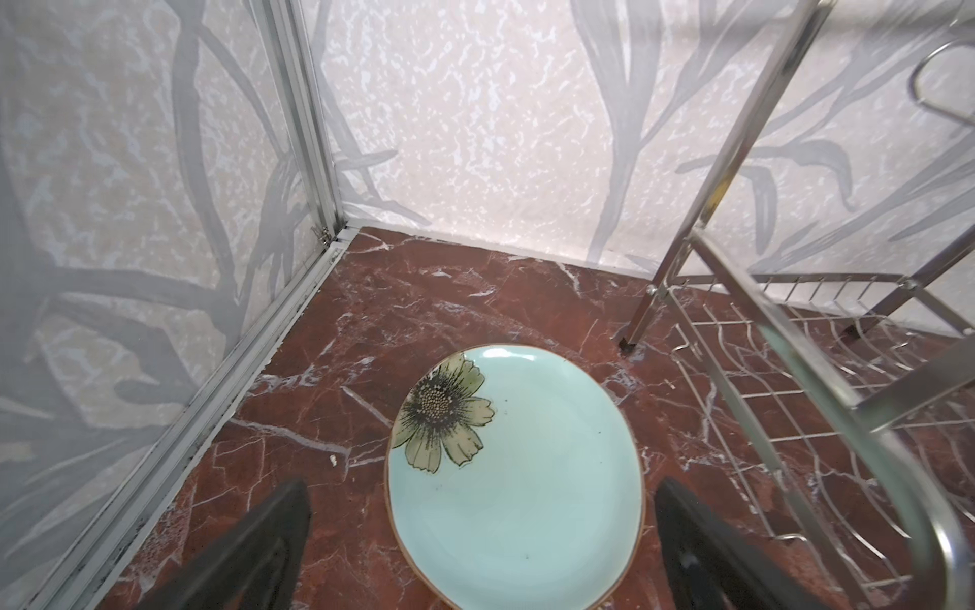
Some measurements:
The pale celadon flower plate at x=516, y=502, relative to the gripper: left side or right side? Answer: right
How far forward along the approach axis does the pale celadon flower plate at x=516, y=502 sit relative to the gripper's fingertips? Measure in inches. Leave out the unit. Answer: 4.2
